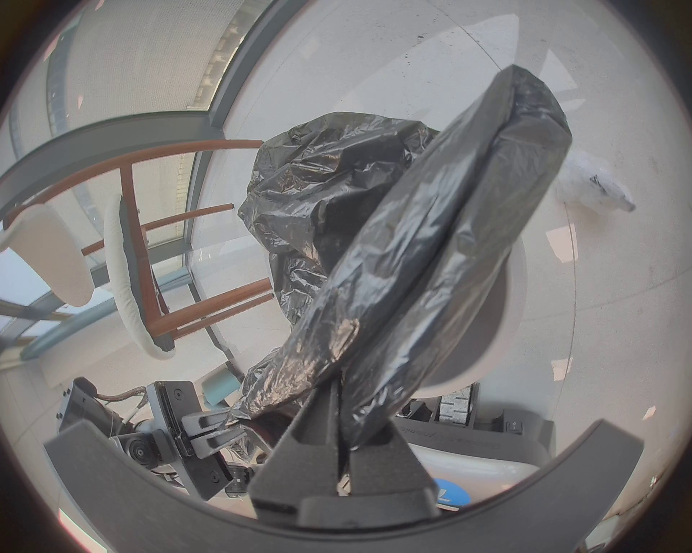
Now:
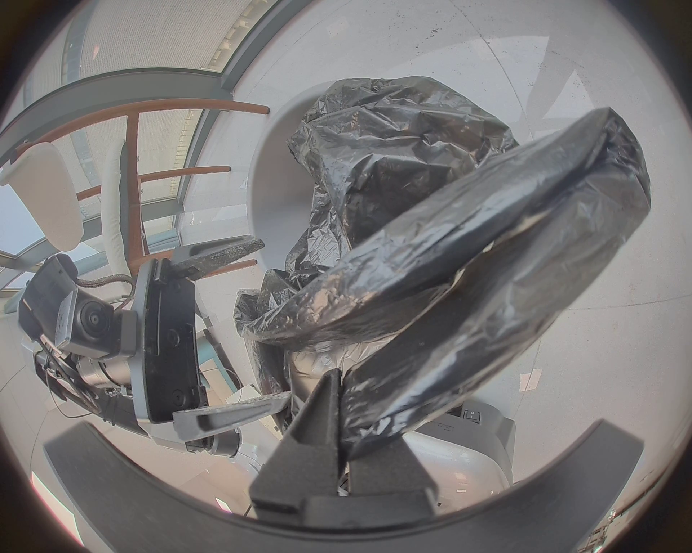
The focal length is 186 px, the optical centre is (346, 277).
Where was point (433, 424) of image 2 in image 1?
[479, 444]
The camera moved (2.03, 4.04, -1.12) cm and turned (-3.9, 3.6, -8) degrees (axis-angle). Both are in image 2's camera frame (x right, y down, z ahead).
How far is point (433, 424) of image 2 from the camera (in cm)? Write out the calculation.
In image 1: (479, 444)
Lens distortion: too large to triangulate
Depth by eye ~ 20.8 cm
